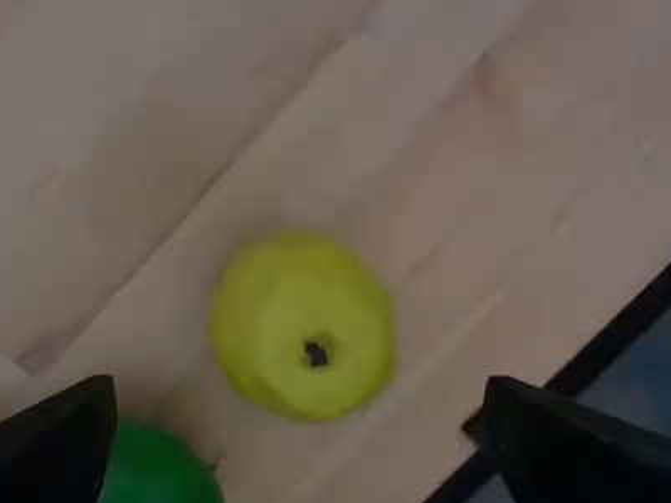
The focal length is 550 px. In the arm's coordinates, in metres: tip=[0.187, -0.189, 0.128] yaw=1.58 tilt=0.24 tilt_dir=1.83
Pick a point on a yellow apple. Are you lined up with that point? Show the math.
Yellow apple: pixel (303, 325)
Going straight down, the gripper lands at: (220, 280)
Gap right in the picture: about 0.024 m
Gap up in the picture: about -0.010 m
Picture right, in the arm's axes = (cos(yaw), sin(yaw)) = (cos(1.58), sin(1.58)) = (-0.009, 1.000)
Picture up, in the arm's axes = (-sin(yaw), cos(yaw)) = (-1.000, -0.009)
Move = gap right * picture right + gap up * picture up = 0.024 * (-0.009, 1.000) + (-0.010) * (-1.000, -0.009) = (0.010, 0.024) m
Target = tip + move = (0.187, -0.189) + (0.010, 0.024) = (0.197, -0.165) m
Distance to move = sqrt(0.010^2 + 0.024^2) = 0.026 m
Lined up (within 0.02 m)? 0.026 >= 0.02, so no
